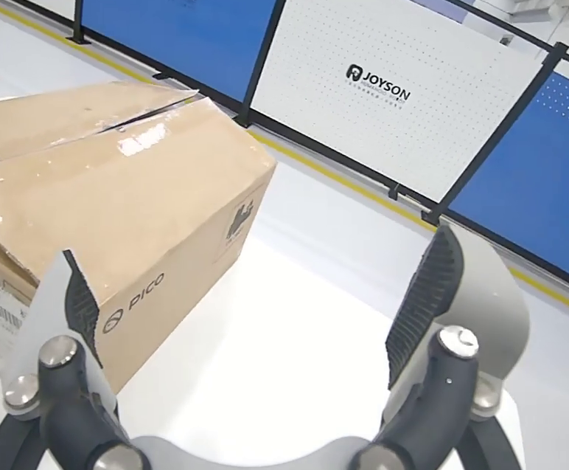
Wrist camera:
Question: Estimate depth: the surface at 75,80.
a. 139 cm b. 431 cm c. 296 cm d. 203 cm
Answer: d

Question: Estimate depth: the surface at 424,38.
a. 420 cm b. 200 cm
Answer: b

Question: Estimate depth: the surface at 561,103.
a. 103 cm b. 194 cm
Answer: b

